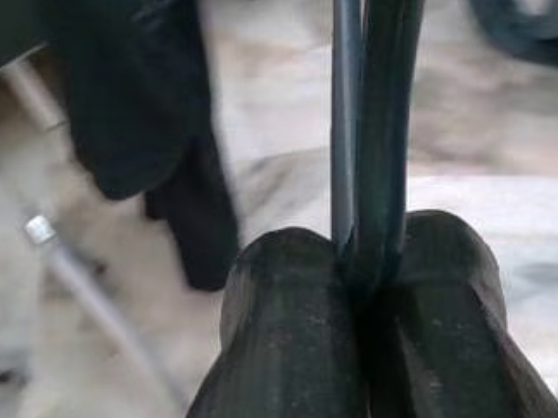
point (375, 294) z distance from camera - 7.8cm
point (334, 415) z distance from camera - 6.2cm
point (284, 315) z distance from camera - 6.9cm
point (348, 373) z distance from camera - 6.5cm
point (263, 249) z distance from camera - 8.1cm
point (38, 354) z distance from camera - 116.3cm
